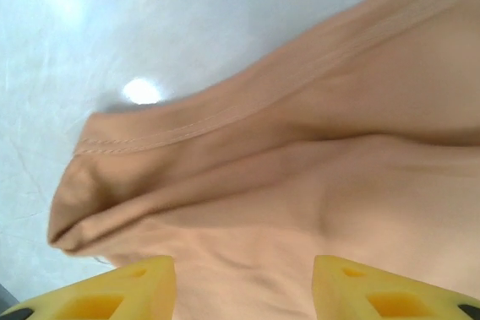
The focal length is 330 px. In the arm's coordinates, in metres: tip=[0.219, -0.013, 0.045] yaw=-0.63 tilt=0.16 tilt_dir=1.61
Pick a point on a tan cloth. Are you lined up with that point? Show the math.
Tan cloth: pixel (361, 146)
Where the gripper would land: (251, 217)
Offset right in the picture ≈ 0.036 m
Offset up in the picture ≈ 0.029 m
Picture right, in the arm's axes = (cos(yaw), sin(yaw)) = (cos(-0.63), sin(-0.63)) = (0.808, -0.589)
Picture up, in the arm's axes = (-sin(yaw), cos(yaw)) = (0.589, 0.808)
Move = offset right × picture right + offset up × picture up = 0.036 × (0.808, -0.589) + 0.029 × (0.589, 0.808) = (0.046, 0.002) m
Target = tip + move = (0.219, -0.013) + (0.046, 0.002) = (0.265, -0.011) m
Length of the move = √(0.046² + 0.002²) = 0.046 m
Lined up (within 0.02 m)? 0.046 ≥ 0.02, so no
